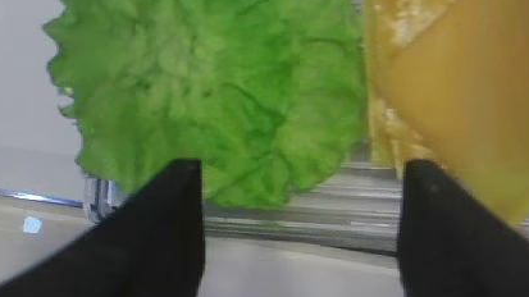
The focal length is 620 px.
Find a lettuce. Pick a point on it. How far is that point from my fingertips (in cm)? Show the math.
Where the fingertips would meet: pixel (300, 206), depth ≈ 12.2 cm
Lettuce: pixel (211, 94), depth ≈ 26.4 cm
Ahead = object depth - fingertip depth = 26.4 - 12.2 = 14.2 cm
Right of the fingertips ≈ -3.8 cm
Down from the fingertips ≈ -1.8 cm
Total distance = √(ahead² + right² + down²) = √(14.2² + (-3.8)² + (-1.8)²) = 14.8 cm
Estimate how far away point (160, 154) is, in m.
0.245
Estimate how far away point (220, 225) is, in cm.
27.4
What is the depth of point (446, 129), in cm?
24.4
